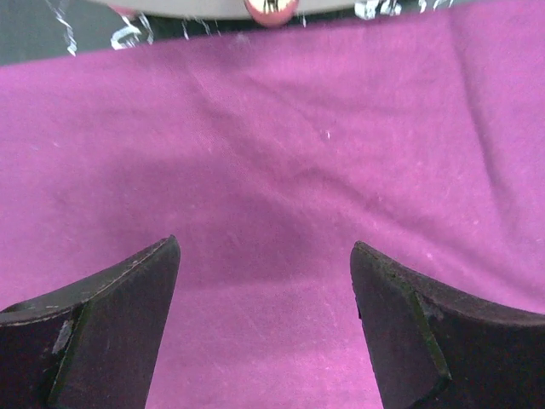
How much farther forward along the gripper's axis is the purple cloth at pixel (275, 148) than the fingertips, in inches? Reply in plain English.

Counting only the direction the gripper points, the purple cloth at pixel (275, 148) is ahead of the jaw tips by 2.6 inches.

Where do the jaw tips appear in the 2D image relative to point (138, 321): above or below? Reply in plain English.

The jaw tips appear above point (138, 321) in the 2D image.

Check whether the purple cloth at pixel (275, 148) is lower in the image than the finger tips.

No.

